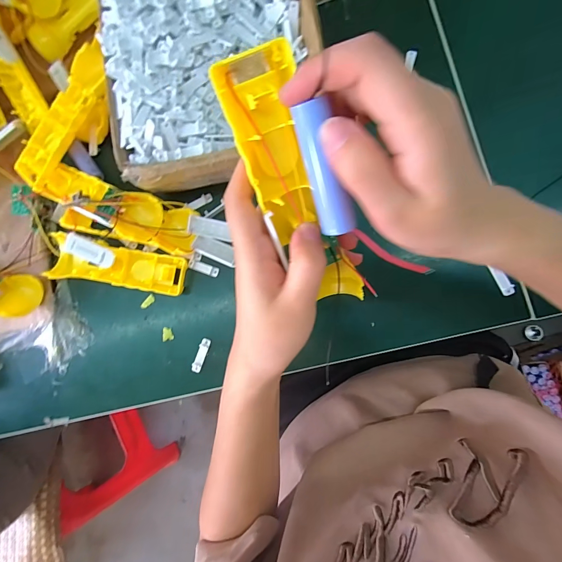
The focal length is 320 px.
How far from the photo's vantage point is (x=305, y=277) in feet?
0.592

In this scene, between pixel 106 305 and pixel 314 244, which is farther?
pixel 106 305

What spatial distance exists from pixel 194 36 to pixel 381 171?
0.936 feet

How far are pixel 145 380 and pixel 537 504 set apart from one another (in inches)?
14.06

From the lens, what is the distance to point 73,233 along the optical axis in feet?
1.175

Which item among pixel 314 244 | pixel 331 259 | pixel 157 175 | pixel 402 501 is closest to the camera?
pixel 314 244

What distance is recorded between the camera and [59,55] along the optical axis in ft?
1.289

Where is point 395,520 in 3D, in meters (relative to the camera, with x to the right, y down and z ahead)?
(0.082, 0.171, 0.232)

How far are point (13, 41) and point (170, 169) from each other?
0.286 metres

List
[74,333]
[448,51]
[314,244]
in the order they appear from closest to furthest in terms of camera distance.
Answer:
[314,244], [448,51], [74,333]

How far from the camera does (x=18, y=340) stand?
0.397 m

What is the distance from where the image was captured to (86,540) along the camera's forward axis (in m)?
1.172

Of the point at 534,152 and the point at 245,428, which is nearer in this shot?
the point at 245,428

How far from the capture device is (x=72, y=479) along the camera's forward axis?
45.87 inches

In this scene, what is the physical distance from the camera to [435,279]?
13.45 inches

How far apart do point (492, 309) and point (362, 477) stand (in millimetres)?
207

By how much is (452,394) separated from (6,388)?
514mm

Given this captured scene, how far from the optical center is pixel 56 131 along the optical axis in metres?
0.374

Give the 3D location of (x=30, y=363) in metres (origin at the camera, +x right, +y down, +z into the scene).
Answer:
(-0.304, 0.100, 0.394)

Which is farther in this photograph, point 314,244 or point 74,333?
point 74,333

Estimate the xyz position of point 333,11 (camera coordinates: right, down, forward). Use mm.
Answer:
(60, -308, 370)

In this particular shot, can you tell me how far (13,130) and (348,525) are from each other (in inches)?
21.62

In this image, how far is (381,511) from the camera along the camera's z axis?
9.60 inches
